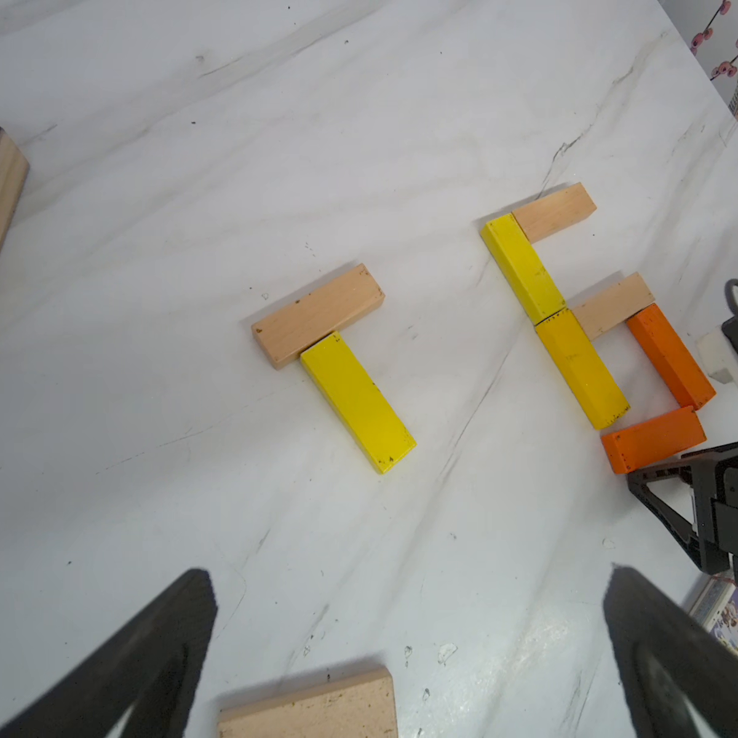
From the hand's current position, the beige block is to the left.
